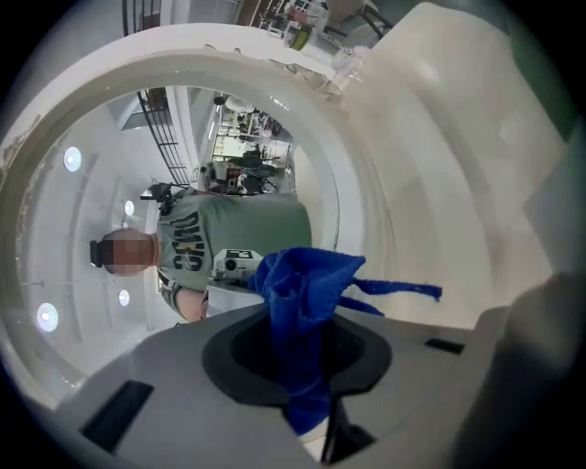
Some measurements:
### Is the point at (x=178, y=305) located more distant from the camera compared to the cloth at (x=308, y=294)?
1) Yes 2) No
1

### Is the point at (x=240, y=208) located more distant from the camera compared to the point at (x=289, y=316)?
1) No 2) Yes
2

### Is the point at (x=189, y=290) located more distant from the camera compared to the point at (x=337, y=334)?
1) No 2) Yes
2

### Is the point at (x=381, y=322) located more distant from the camera compared to the point at (x=239, y=211)?
1) No 2) Yes
1

### How far is the point at (x=239, y=211) located from the cloth at (x=308, y=294)?
1) 379.9 cm 2) 183.9 cm 3) 43.1 cm 4) 89.1 cm
3

